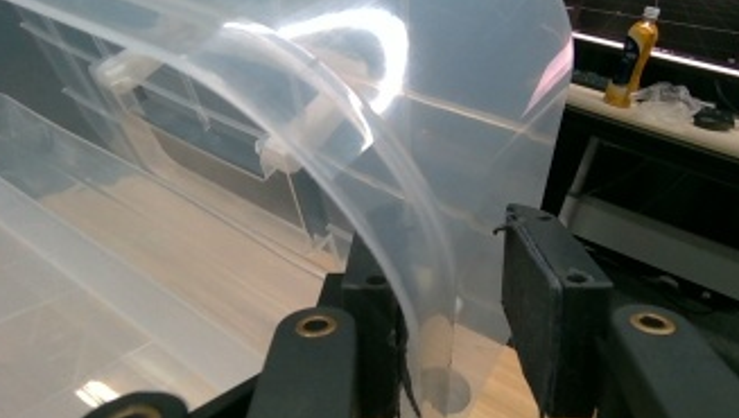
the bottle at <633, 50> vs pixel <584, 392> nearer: Pixel <584, 392>
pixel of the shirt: Not in frame
